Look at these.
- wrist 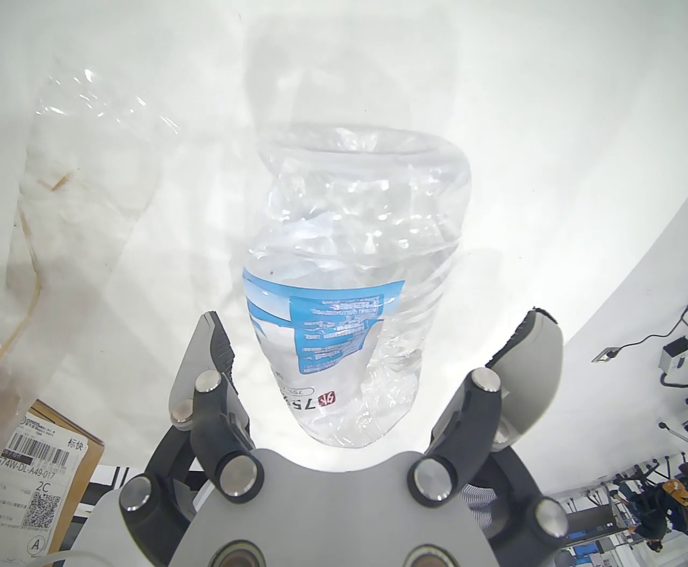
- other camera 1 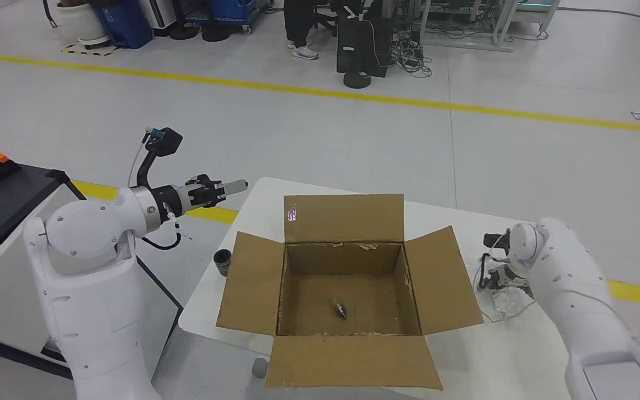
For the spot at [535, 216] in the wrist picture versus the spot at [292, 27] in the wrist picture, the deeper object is the spot at [535, 216] in the wrist picture.
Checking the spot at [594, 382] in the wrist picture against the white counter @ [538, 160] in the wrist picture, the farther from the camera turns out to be the spot at [594, 382] in the wrist picture.
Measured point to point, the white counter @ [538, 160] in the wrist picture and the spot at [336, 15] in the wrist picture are 0.09 m apart.
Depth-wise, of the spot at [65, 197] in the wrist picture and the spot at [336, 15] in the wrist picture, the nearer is the spot at [336, 15] in the wrist picture.
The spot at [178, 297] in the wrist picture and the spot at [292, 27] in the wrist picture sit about 0.13 m from each other.
